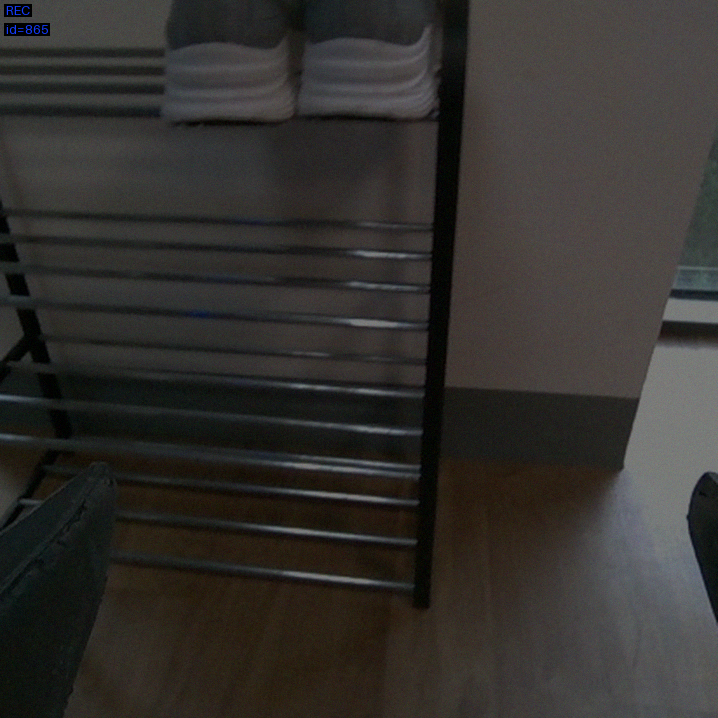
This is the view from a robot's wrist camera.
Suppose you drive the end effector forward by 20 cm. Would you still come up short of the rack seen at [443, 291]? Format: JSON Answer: {"answer": true}
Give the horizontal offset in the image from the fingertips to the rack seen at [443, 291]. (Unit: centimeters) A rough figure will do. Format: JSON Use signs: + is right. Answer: {"right_cm": 6}
